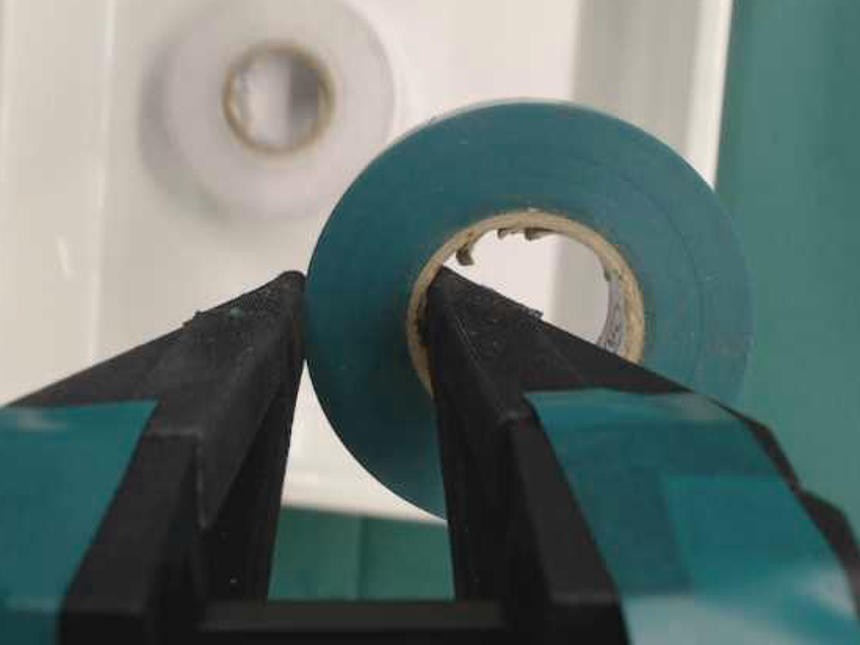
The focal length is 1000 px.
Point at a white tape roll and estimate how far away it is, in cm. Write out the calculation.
Position in the image: (279, 97)
Edges: (198, 183), (355, 11)
Span in the image = √((355 − 198)² + (183 − 11)²) = 233 px
True span ≈ 7.4 cm
Depth = focal length × true span / span in the image = 1000 × 7.4 / 233 = 31.8 cm
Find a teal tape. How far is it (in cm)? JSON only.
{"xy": [715, 551], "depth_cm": 7.1}
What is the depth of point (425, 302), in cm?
15.3
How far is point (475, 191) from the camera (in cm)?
14.3
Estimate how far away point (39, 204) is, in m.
0.330
